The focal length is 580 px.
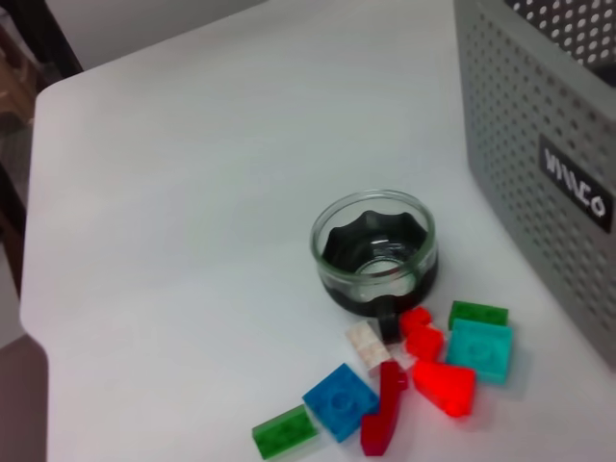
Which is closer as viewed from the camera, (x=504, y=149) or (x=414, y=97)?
(x=504, y=149)

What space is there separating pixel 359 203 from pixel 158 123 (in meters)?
0.311

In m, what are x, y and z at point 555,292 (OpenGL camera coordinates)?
(0.136, -0.033, -0.330)

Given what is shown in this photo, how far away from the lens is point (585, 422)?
0.295 m

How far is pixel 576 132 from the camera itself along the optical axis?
0.796 ft

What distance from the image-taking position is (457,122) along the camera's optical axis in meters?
0.484

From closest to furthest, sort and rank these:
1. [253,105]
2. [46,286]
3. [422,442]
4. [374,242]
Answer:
[422,442] → [374,242] → [46,286] → [253,105]

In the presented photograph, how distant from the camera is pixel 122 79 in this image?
69.6 centimetres

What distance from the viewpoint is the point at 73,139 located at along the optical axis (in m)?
0.627

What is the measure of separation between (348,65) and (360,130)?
4.45 inches

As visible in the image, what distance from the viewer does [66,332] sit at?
1.411 ft

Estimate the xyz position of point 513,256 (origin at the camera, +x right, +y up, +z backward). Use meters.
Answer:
(0.128, -0.014, -0.375)

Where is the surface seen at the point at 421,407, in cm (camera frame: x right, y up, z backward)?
(5.9, -9.5, -32.1)

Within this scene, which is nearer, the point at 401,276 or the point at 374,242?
the point at 401,276

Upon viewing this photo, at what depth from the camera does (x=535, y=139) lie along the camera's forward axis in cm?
28.3

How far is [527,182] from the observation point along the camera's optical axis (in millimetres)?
309

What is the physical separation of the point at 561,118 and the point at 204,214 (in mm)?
308

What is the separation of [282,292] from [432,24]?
0.358 metres

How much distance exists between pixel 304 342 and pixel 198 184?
20.9 centimetres

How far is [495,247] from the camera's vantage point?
38.4 cm

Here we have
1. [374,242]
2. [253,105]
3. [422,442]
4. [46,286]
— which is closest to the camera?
[422,442]

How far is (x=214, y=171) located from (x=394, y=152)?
162mm

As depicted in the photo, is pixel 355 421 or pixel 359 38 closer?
pixel 355 421
